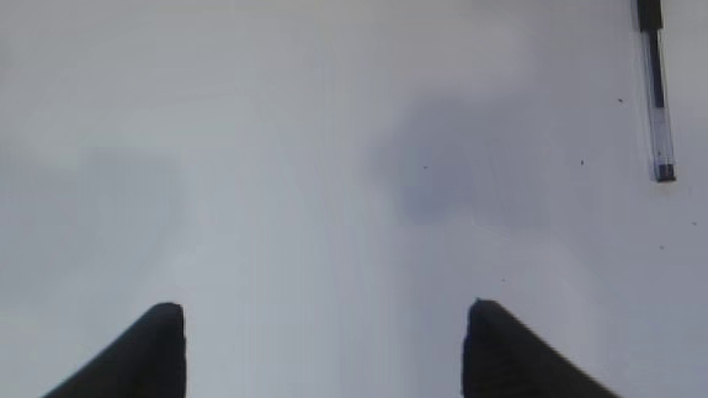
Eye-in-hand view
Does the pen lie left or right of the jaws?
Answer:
Right
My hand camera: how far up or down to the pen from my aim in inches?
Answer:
Up 0.5 inches
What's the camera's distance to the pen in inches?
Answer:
13.0 inches
